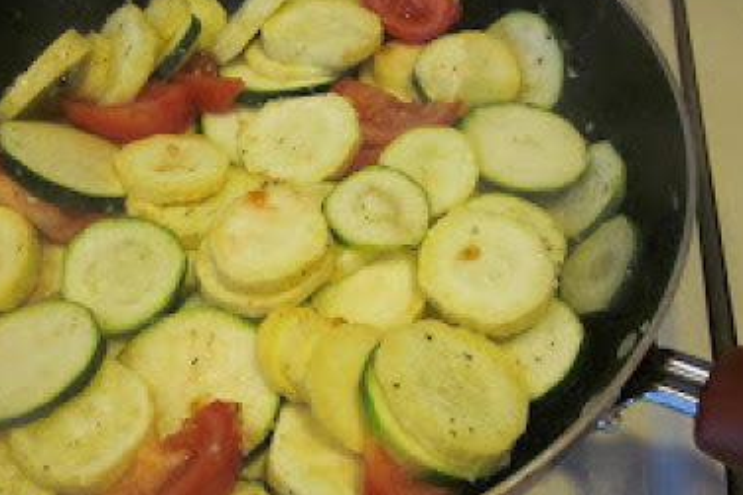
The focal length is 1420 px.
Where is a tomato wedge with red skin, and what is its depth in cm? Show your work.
Pixel: (156, 107)
Edges: (75, 125), (241, 89)
Size in the image = sqrt((241 - 75)^2 + (125 - 89)^2) = 170 px
Physical size: about 6.4 cm
Depth = focal length * physical size / size in the image = 1420 * 6.4 / 170 = 53.5 cm
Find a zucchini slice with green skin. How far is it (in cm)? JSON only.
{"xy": [20, 365], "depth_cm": 44.5}
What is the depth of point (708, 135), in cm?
55.5
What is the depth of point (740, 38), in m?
0.594
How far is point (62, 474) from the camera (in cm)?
42.4
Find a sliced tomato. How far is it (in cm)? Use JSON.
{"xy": [168, 490], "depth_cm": 41.7}
